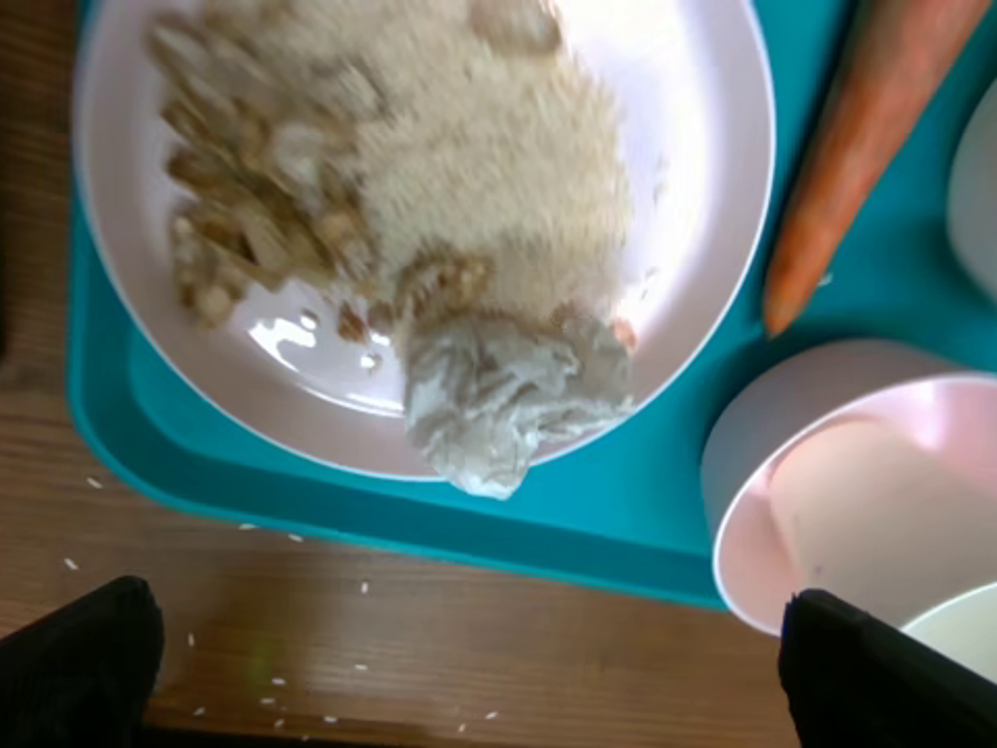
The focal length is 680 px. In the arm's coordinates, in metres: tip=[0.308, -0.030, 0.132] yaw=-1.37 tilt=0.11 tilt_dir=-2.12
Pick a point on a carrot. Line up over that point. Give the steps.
Carrot: at (908, 32)
Spot straight below the gripper: (439, 280)
Error right in the image ~ 0.118 m
Error up in the image ~ 0.069 m
Image right, in the arm's axes = (cos(yaw), sin(yaw)) = (cos(-1.37), sin(-1.37)) = (0.199, -0.980)
Image up, in the arm's axes = (-sin(yaw), cos(yaw)) = (0.980, 0.199)
Move = error right * image right + error up * image up = 0.118 * (0.199, -0.980) + 0.069 * (0.980, 0.199) = (0.091, -0.102) m
Goal = tip + move = (0.308, -0.030) + (0.091, -0.102) = (0.399, -0.132) m
Distance to move = sqrt(0.091**2 + (-0.102)**2) = 0.137 m
Already lined up (within 0.02 m)? 0.137 >= 0.02, so no
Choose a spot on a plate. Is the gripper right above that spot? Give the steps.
Plate: at (298, 383)
Spot straight below the gripper: (439, 280)
Error right in the image ~ -0.048 m
Error up in the image ~ -0.040 m
Image right, in the arm's axes = (cos(yaw), sin(yaw)) = (cos(-1.37), sin(-1.37)) = (0.199, -0.980)
Image up, in the arm's axes = (-sin(yaw), cos(yaw)) = (0.980, 0.199)
Move = error right * image right + error up * image up = -0.048 * (0.199, -0.980) + (-0.040) * (0.980, 0.199) = (-0.049, 0.039) m
Goal = tip + move = (0.308, -0.030) + (-0.049, 0.039) = (0.259, 0.009) m
Distance to move = sqrt((-0.049)**2 + 0.039**2) = 0.063 m
Lined up (within 0.02 m)? 0.063 >= 0.02, so no
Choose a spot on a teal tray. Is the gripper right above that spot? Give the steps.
Teal tray: at (603, 522)
Spot straight below the gripper: (439, 280)
Error right in the image ~ 0.068 m
Error up in the image ~ -0.117 m
Image right, in the arm's axes = (cos(yaw), sin(yaw)) = (cos(-1.37), sin(-1.37)) = (0.199, -0.980)
Image up, in the arm's axes = (-sin(yaw), cos(yaw)) = (0.980, 0.199)
Move = error right * image right + error up * image up = 0.068 * (0.199, -0.980) + (-0.117) * (0.980, 0.199) = (-0.101, -0.090) m
Goal = tip + move = (0.308, -0.030) + (-0.101, -0.090) = (0.207, -0.120) m
Distance to move = sqrt((-0.101)**2 + (-0.090)**2) = 0.135 m
Lined up (within 0.02 m)? 0.135 >= 0.02, so no
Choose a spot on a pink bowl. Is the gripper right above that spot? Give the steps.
Pink bowl: at (973, 414)
Spot straight below the gripper: (439, 280)
Error right in the image ~ 0.182 m
Error up in the image ~ -0.048 m
Image right, in the arm's axes = (cos(yaw), sin(yaw)) = (cos(-1.37), sin(-1.37)) = (0.199, -0.980)
Image up, in the arm's axes = (-sin(yaw), cos(yaw)) = (0.980, 0.199)
Move = error right * image right + error up * image up = 0.182 * (0.199, -0.980) + (-0.048) * (0.980, 0.199) = (-0.011, -0.188) m
Goal = tip + move = (0.308, -0.030) + (-0.011, -0.188) = (0.297, -0.218) m
Distance to move = sqrt((-0.011)**2 + (-0.188)**2) = 0.188 m
Lined up (within 0.02 m)? 0.188 >= 0.02, so no
